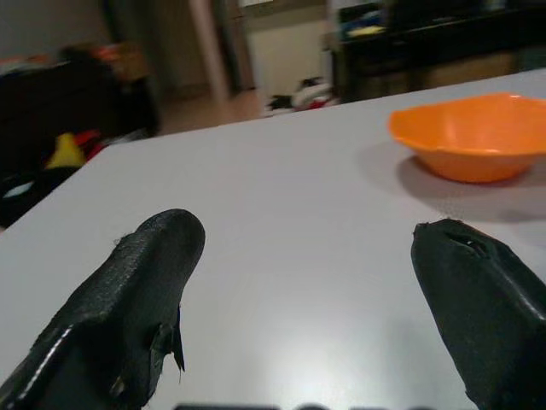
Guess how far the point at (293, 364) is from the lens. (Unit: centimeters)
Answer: ~22.6 cm.
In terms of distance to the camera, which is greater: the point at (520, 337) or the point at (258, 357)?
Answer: The point at (258, 357).
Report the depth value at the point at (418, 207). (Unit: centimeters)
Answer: ~35.1 cm.
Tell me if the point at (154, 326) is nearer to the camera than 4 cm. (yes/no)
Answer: No.
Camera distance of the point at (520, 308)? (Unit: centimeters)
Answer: ~6.2 cm.
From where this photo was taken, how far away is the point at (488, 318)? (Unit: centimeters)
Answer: ~6.9 cm.
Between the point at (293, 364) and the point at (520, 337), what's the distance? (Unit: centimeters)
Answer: ~18.6 cm.
